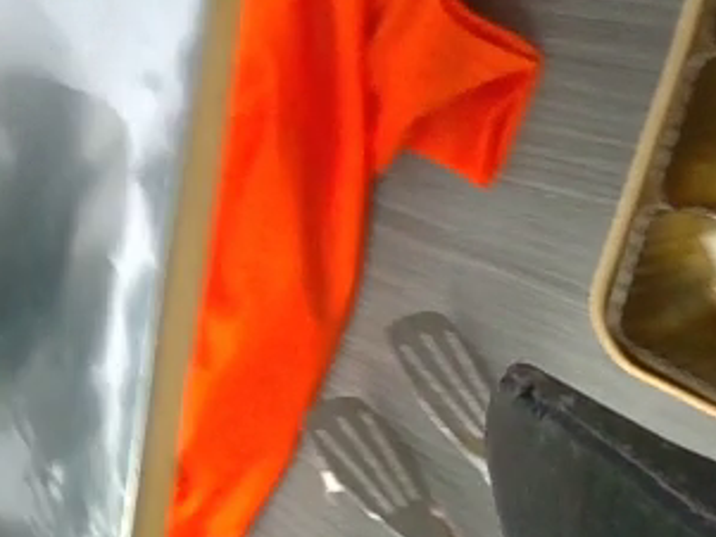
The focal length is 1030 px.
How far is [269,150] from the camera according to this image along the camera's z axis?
1.347ft

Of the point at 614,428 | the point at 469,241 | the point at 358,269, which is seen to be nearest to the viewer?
the point at 614,428

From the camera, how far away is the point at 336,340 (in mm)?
453

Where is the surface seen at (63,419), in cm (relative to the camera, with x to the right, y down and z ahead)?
(-6.3, 3.2, 21.3)

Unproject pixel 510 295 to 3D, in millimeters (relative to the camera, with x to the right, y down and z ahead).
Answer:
(55, 10, 400)

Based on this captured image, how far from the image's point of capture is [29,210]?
0.220 metres

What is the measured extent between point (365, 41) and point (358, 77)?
0.56 inches

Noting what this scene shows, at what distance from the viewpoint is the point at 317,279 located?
43.1 centimetres

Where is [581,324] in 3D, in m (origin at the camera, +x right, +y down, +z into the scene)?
(0.077, 0.020, 0.381)

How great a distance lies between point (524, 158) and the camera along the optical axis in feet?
1.273

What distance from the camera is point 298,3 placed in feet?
1.380

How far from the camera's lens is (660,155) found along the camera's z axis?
296 millimetres

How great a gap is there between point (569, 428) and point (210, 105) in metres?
0.092

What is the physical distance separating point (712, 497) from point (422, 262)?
0.329 meters

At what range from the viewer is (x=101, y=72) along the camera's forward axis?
0.198m

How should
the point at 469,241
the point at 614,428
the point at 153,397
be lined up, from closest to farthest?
the point at 614,428
the point at 153,397
the point at 469,241

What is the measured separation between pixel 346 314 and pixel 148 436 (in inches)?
10.12

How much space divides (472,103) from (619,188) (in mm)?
62

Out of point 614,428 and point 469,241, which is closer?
point 614,428

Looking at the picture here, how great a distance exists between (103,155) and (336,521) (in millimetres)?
312

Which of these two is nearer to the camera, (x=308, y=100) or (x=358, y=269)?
(x=308, y=100)

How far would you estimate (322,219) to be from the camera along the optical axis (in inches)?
16.78

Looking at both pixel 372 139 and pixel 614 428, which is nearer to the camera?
pixel 614 428
